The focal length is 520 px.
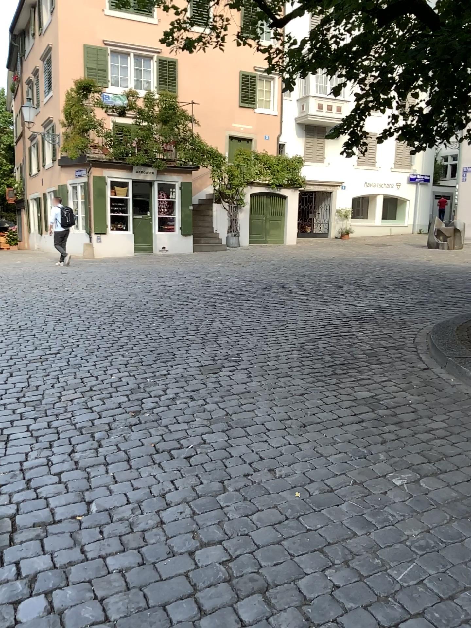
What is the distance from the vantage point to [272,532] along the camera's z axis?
236 centimetres

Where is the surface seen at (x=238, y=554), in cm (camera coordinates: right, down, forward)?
(1, 103, 221)

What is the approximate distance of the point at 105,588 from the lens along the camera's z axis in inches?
79.6

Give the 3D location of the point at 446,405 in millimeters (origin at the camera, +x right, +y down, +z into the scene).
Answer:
(1576, 695, 3910)

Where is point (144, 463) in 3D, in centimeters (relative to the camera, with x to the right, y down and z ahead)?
(-53, 88, 301)

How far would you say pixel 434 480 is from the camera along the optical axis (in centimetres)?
279

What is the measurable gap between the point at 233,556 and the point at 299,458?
95cm

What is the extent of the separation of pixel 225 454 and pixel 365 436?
0.93 metres

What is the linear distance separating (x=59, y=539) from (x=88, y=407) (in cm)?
160

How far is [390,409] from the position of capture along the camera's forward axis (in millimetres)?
3811

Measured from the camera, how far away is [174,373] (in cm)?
461

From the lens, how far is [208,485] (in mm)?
2758

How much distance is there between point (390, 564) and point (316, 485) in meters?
0.65

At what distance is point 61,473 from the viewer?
2910mm

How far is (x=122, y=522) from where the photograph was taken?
8.05 feet

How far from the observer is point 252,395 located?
13.4ft
